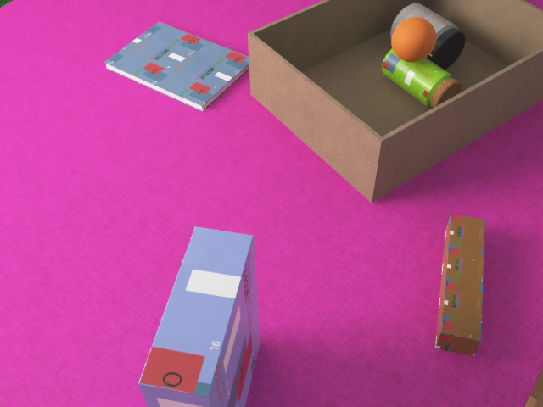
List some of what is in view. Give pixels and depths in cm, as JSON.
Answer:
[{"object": "book", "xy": [180, 65], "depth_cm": 108.0}, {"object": "jar", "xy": [421, 79], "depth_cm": 98.0}, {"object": "box", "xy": [461, 287], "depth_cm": 74.6}]

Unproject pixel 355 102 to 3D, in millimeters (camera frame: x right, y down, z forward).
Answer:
(137, -166, 1023)

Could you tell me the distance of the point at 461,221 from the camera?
2.661 ft

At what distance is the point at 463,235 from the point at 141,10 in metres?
0.776

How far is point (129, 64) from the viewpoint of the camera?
1085 mm

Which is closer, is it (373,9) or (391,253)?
(391,253)

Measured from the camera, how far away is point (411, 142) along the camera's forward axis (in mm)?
844

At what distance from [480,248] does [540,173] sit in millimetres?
214

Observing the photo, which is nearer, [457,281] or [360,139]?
[457,281]

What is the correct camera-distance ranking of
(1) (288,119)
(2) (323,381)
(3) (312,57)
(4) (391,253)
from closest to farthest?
(2) (323,381), (4) (391,253), (1) (288,119), (3) (312,57)

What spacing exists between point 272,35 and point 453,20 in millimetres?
366

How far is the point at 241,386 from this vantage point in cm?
64.4

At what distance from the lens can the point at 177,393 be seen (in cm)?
49.1

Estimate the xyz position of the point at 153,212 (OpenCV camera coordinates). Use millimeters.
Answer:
(-167, 13, 880)

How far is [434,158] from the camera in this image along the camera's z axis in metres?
0.917

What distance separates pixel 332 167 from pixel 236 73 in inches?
10.28

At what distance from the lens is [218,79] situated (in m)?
1.053

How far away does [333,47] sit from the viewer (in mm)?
1089
